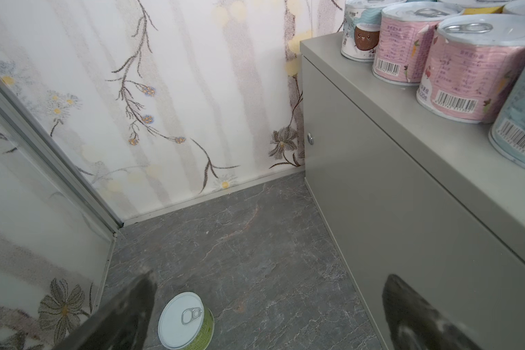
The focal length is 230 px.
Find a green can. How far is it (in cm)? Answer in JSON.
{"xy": [185, 331], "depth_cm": 36.5}
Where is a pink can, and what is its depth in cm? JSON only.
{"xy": [482, 46], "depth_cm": 16.6}
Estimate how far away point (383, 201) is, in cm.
26.8
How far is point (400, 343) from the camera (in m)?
0.079
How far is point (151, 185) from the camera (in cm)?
61.1
